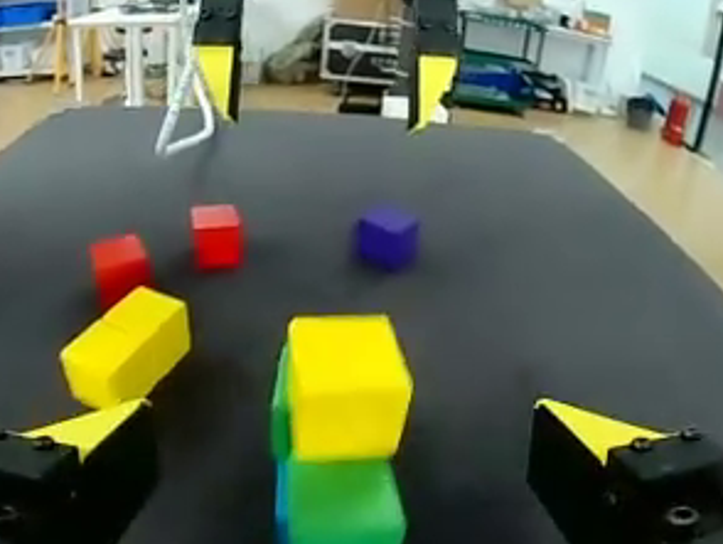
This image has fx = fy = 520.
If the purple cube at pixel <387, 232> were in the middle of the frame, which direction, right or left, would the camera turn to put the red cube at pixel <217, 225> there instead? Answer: Left.
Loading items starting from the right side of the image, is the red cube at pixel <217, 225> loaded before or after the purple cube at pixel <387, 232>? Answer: After.
